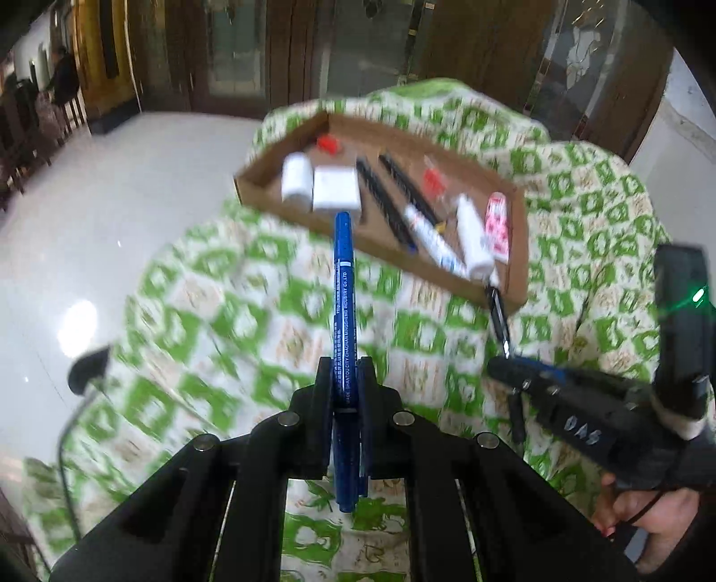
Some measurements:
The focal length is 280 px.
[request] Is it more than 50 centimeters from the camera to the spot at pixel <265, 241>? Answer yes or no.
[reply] No
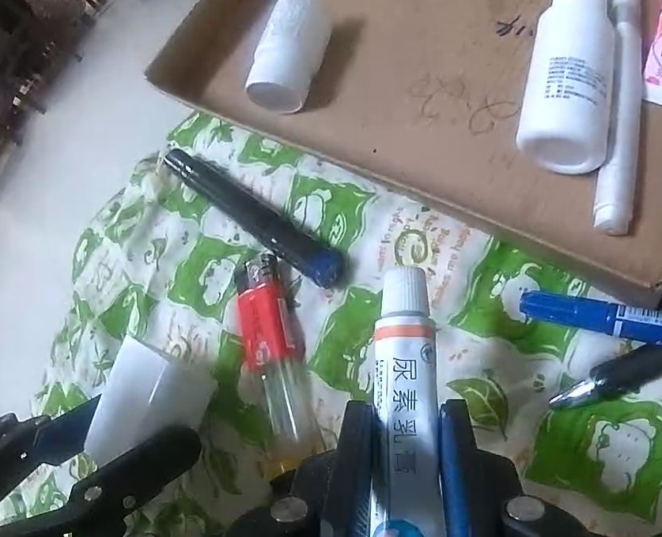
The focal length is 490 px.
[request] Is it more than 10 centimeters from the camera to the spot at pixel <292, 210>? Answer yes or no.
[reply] Yes
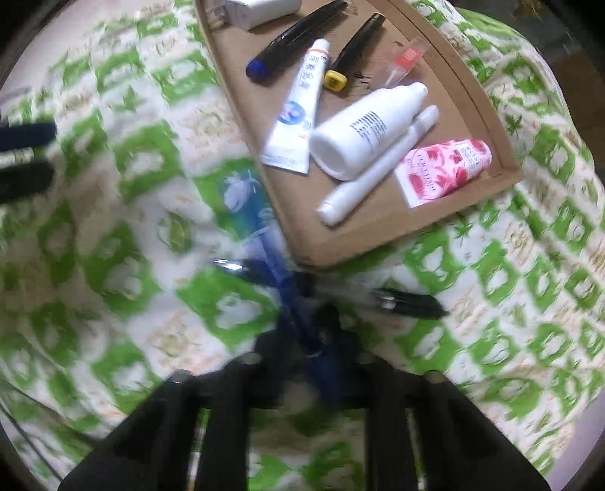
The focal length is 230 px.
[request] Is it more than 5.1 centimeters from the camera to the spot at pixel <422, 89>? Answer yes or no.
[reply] Yes
